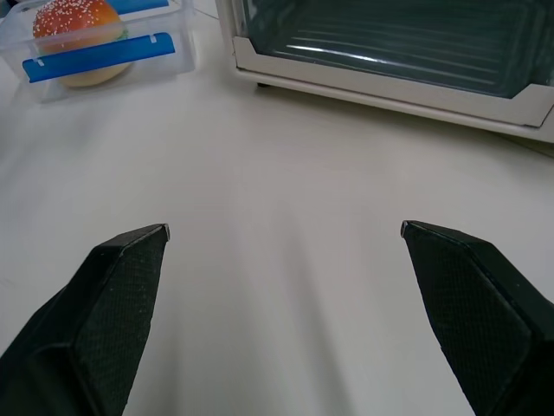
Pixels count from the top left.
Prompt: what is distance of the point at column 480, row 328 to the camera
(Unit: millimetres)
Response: I'd say 68 mm.

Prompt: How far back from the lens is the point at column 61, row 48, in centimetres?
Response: Approximately 33.4 cm.

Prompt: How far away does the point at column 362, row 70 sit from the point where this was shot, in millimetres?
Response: Maybe 272 mm.

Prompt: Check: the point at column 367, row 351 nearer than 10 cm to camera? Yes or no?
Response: No

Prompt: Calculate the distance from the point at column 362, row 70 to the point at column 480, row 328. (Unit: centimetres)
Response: They're about 24.5 cm apart.

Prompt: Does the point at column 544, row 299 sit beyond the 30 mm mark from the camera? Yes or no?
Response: Yes

